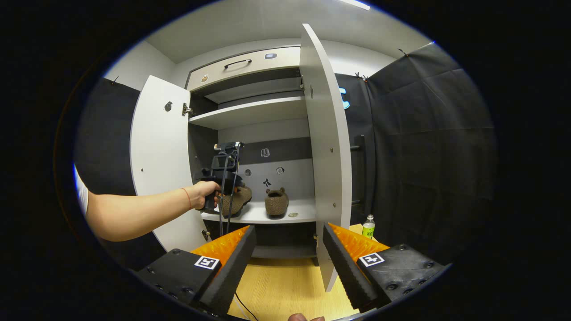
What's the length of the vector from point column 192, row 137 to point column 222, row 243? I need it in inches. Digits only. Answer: 22.4
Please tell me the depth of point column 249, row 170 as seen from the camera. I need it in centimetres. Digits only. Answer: 74.3
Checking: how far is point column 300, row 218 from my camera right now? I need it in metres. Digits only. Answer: 0.451
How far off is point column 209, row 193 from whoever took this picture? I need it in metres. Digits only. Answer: 0.302
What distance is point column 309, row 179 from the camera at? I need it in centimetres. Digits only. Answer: 72.8
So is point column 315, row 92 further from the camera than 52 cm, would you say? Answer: No.
